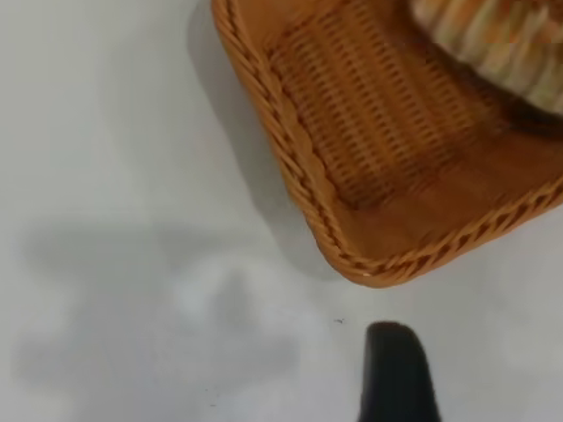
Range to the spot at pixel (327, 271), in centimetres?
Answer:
From the viewpoint of this photo, the spot at pixel (327, 271) is 52.0 cm away.
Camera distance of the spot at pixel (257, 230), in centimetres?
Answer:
The distance between the lens and the spot at pixel (257, 230) is 51.3 cm.
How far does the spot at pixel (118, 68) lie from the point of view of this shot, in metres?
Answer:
From where the picture was taken, the spot at pixel (118, 68) is about 0.501 m away.
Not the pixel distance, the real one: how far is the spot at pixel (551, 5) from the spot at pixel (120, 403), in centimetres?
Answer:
Taking depth into account, the spot at pixel (551, 5) and the spot at pixel (120, 403) are 36.9 cm apart.
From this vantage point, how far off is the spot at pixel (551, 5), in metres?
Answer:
The spot at pixel (551, 5) has a depth from the camera of 0.516 m.
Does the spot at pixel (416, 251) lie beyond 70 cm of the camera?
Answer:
No
